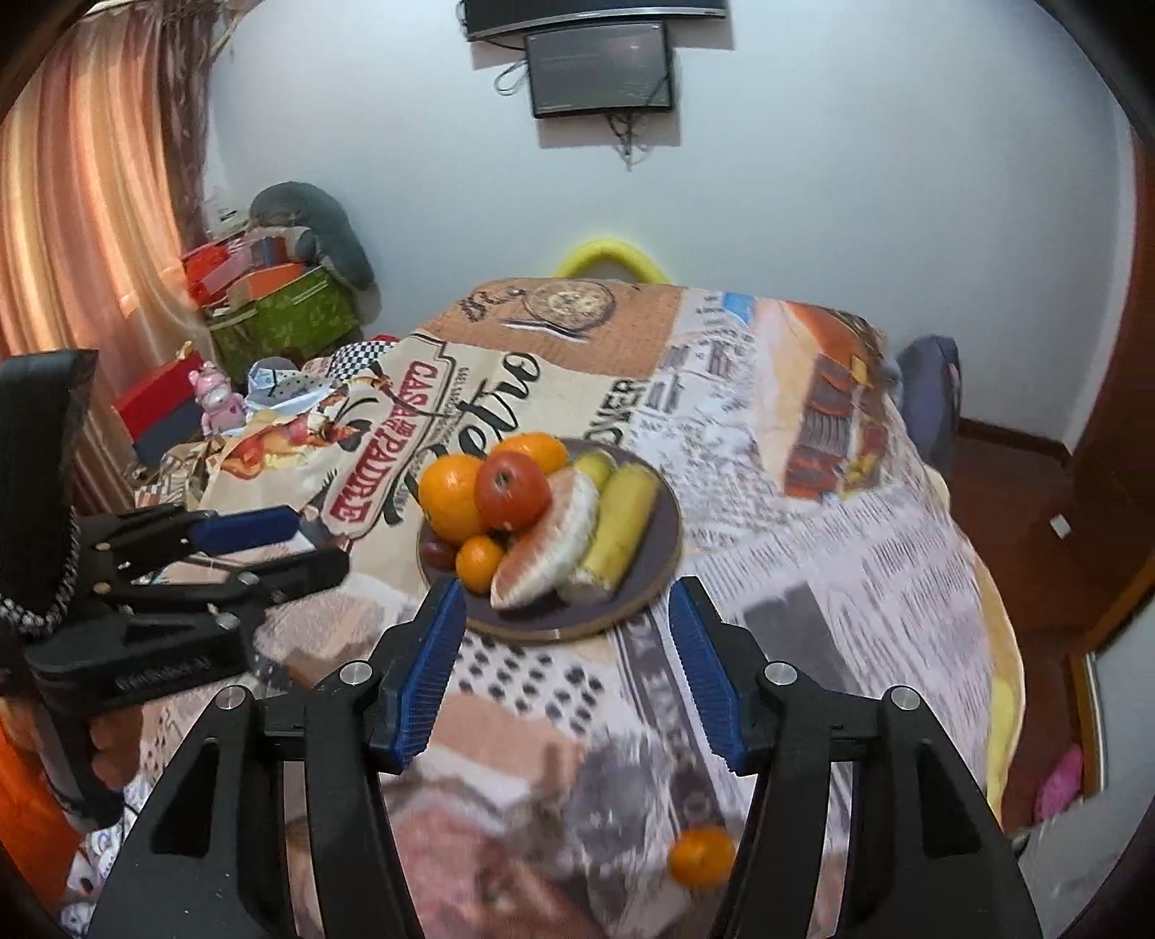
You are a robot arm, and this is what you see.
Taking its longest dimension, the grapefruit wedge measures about 96 mm.
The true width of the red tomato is 47 mm.
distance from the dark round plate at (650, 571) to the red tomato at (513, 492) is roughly 103 mm
